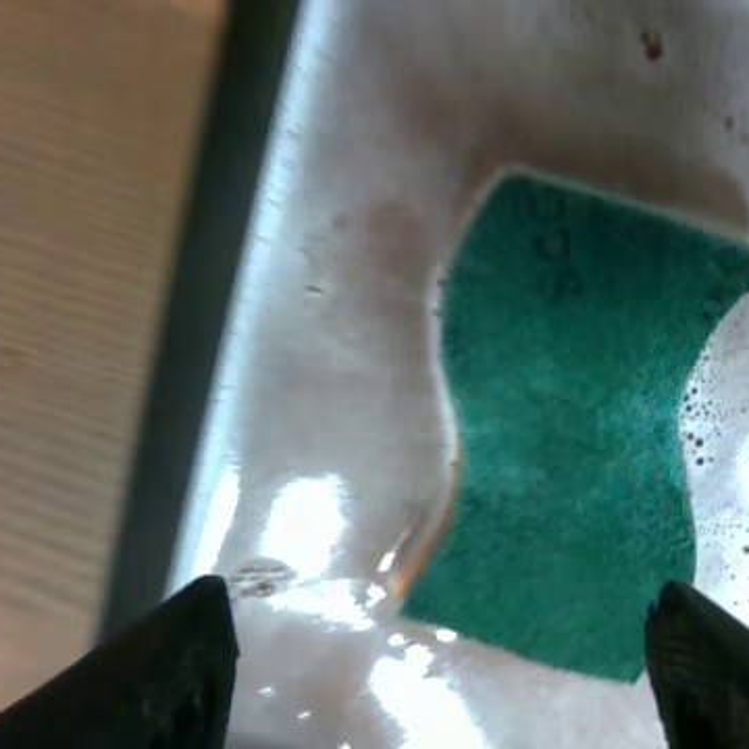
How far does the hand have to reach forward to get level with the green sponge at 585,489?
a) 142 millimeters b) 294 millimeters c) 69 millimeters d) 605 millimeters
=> c
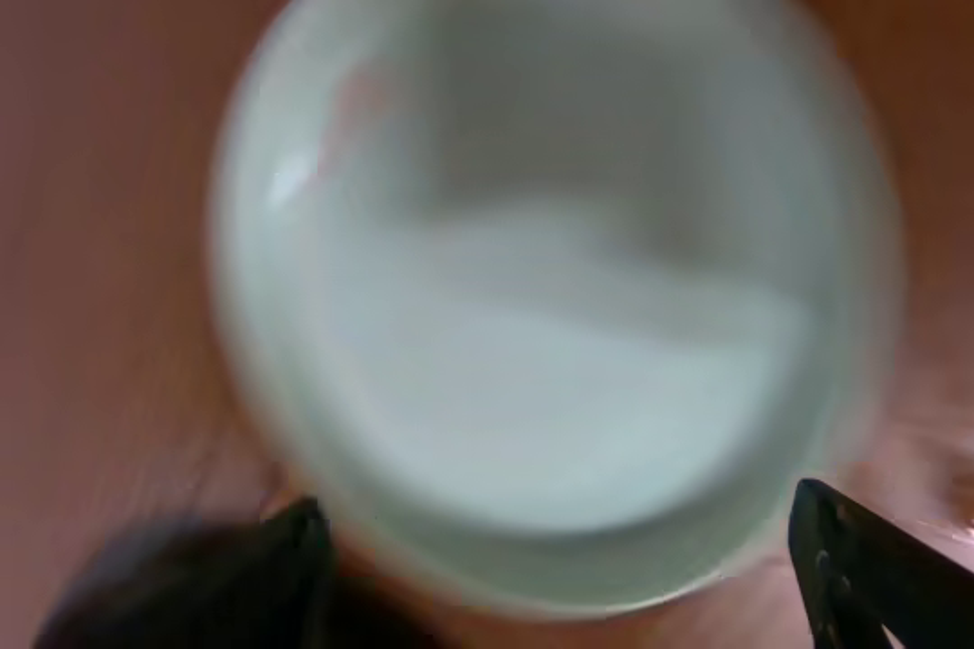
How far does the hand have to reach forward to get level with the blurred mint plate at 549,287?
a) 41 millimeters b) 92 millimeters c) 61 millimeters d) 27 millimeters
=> b
